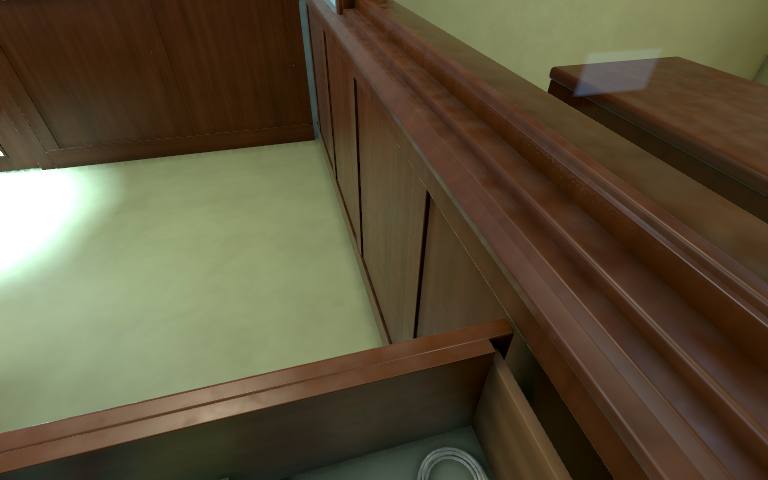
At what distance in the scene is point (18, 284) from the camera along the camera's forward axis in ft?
4.772

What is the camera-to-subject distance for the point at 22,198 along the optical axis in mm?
1892

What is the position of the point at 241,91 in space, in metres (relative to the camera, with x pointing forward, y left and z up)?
(2.116, 0.785, 0.818)

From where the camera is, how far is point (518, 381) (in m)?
0.424

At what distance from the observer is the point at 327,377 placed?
33.0cm

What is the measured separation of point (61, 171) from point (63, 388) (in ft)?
4.890

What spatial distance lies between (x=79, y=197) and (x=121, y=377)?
1.200 metres

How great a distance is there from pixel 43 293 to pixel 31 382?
40.8cm

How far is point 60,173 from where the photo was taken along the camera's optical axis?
6.808ft

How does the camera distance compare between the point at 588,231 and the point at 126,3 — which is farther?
the point at 126,3

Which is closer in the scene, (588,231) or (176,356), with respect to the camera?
(588,231)

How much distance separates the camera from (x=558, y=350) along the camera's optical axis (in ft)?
0.955

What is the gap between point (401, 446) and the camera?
1.406 feet

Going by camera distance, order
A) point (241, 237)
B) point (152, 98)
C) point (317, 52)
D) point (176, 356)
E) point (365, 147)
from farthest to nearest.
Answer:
point (152, 98), point (317, 52), point (241, 237), point (176, 356), point (365, 147)

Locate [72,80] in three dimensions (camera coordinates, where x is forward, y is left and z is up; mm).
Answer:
(1884, 1529, 783)

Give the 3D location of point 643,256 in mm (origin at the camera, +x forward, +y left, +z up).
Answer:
(293, -198, -13)

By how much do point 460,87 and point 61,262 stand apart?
1.757m

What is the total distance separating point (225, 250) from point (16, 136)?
4.631 feet

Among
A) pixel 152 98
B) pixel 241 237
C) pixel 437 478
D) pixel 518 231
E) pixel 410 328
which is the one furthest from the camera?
pixel 152 98

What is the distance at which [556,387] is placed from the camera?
330 millimetres

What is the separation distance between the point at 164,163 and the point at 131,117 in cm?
27.4

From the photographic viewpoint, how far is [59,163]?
6.871 ft
